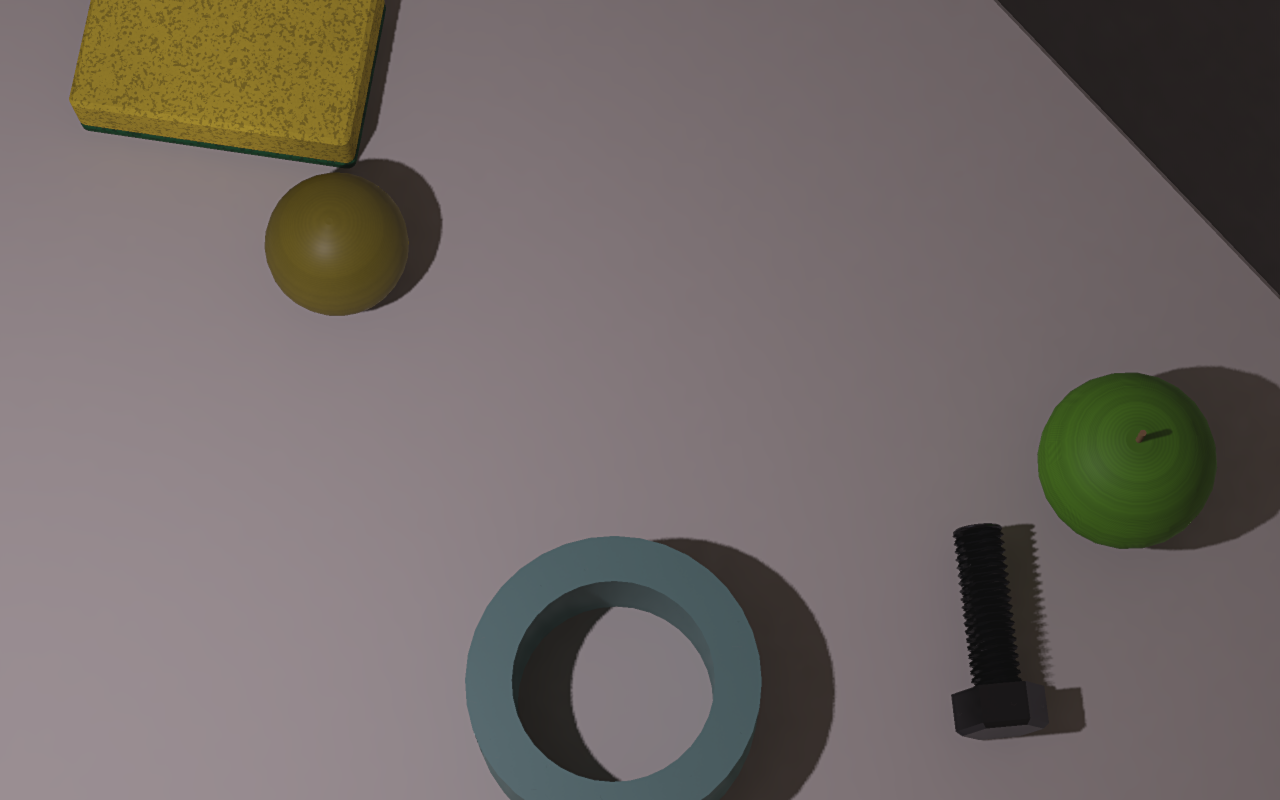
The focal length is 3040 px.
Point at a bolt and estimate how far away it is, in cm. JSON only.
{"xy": [991, 645], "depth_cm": 116.4}
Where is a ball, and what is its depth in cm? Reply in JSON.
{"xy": [336, 244], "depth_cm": 117.7}
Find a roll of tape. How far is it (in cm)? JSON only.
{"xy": [604, 585], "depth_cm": 115.4}
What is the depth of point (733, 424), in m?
1.213
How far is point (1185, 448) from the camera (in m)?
1.148
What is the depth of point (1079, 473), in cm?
115.0
